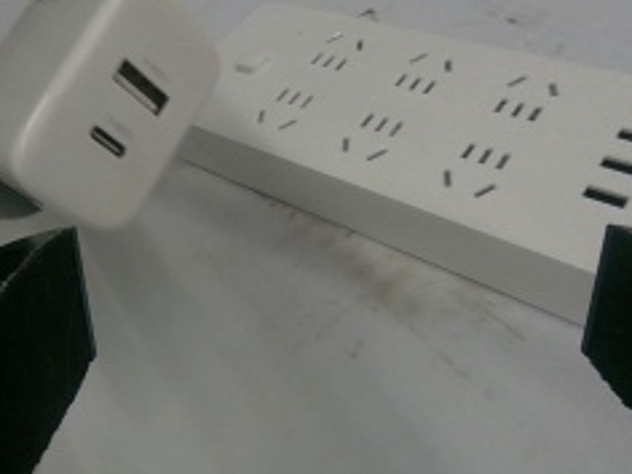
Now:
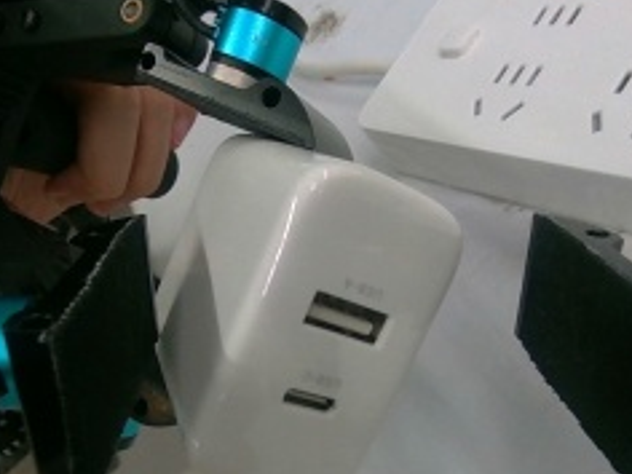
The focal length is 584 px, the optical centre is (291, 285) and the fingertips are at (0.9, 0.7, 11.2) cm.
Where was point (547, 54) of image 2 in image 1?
[318, 88]
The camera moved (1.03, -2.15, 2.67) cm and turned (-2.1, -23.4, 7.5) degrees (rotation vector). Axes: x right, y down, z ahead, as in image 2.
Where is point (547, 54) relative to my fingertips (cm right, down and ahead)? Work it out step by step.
Match in image 1: (318, 88)
Lens distortion: small
Corrected for the turn = (318, 88) rotated by (2.1, 23.4, -7.5) degrees = (545, 23)
Disparity in y = 23 − 54 = -31 px
Pixels from centre = 23 − 285 = -262 px
Depth = (focal length × move down − pixels from centre × move ahead) ÷ disparity = (584 × (-2.15) − (-262) × 2.67) ÷ (-31) = (-1255.6 − (-699.54)) ÷ (-31) = -556.06 ÷ (-31) = 17.9 cm
Right of the camera = (x − centre x) × depth ÷ focal length = (547 − 291) × 17.9 ÷ 584 = 7.8 cm
Down from the camera = (y − centre y) × depth ÷ focal length = (54 − 285) × 17.9 ÷ 584 = -7.1 cm
Offset = (right, down, depth) − fingertips = (7.8, -7.1, 17.9) − (0.9, 0.7, 11.2) = (6.9, -7.8, 6.7) cm
Between the fingers? no
